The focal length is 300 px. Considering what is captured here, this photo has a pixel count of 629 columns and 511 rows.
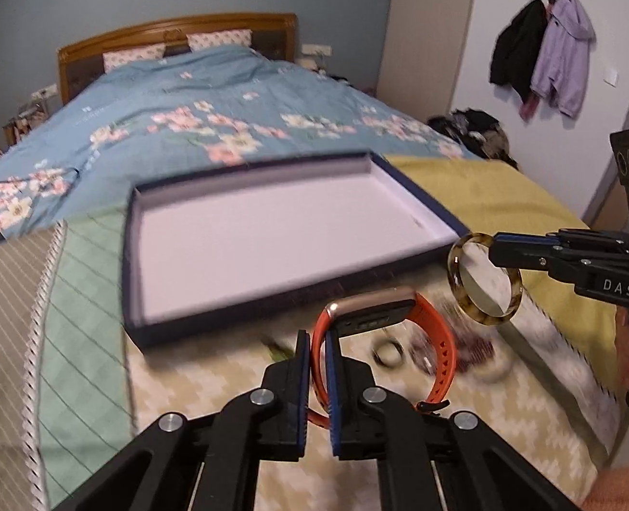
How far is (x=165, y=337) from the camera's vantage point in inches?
6.78

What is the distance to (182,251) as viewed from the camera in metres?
0.245

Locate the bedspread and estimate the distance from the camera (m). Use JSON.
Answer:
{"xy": [160, 381], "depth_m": 0.157}

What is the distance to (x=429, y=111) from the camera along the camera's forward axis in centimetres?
194.9

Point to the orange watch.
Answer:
[388,332]

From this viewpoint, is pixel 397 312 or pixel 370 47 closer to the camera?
pixel 397 312

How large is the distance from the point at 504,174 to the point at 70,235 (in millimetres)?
695

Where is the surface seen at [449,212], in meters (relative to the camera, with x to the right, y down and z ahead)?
(0.139, -0.045, 0.282)

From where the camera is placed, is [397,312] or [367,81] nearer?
[397,312]

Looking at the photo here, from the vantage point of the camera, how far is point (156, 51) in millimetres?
1398

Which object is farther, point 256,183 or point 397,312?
point 256,183

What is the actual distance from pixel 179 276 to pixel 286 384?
0.571 feet

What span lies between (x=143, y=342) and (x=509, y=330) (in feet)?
0.944

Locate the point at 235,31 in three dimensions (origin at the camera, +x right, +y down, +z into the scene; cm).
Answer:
(-53.5, -152.9, 154.2)

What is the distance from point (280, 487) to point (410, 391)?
10.2cm

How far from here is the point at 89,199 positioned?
0.389 meters

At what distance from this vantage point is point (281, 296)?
196mm

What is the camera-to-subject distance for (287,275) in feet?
0.779

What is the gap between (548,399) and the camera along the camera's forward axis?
0.526 feet
